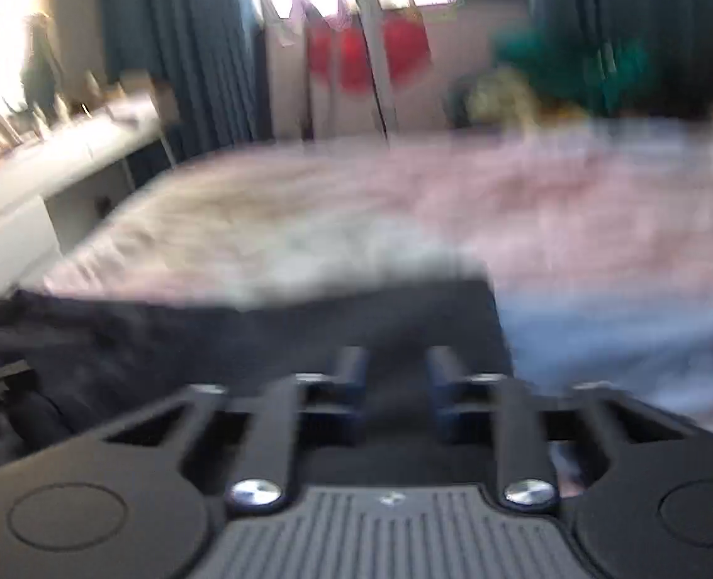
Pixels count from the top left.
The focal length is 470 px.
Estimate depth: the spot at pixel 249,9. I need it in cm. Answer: Looks like 166.3 cm.
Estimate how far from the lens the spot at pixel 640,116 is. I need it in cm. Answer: Looks like 114.9 cm.
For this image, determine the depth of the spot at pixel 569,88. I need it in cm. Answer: Around 129.9 cm.
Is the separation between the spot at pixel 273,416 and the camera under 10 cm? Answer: yes
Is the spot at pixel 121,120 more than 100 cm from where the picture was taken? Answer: yes
